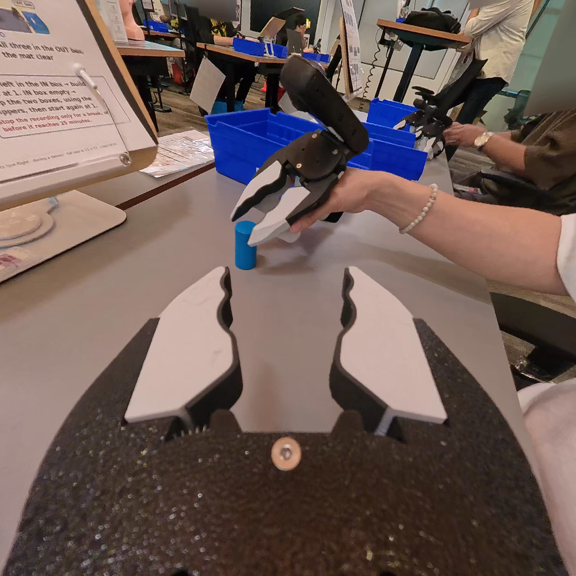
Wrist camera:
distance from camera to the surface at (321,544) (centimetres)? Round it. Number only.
4

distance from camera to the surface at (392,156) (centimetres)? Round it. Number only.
67

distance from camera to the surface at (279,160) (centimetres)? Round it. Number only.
30

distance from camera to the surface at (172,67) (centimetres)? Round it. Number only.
423

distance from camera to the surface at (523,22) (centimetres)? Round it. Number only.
189

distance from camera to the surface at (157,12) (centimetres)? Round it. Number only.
352

